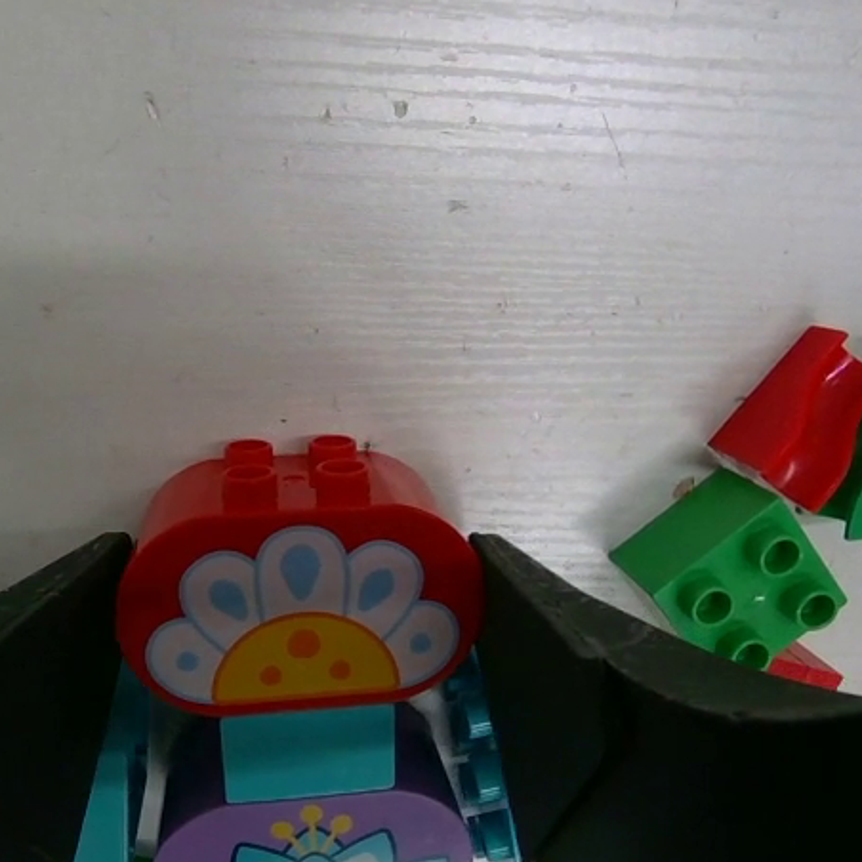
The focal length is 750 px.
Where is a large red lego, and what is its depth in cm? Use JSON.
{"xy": [304, 580], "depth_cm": 11.8}
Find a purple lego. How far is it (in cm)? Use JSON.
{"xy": [363, 853], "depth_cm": 13.9}
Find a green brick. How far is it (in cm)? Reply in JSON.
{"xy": [727, 563], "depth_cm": 14.6}
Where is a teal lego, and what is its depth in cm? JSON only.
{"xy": [328, 752], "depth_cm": 13.2}
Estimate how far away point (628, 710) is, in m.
0.074
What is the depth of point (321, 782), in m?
0.133
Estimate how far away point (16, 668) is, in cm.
9.7
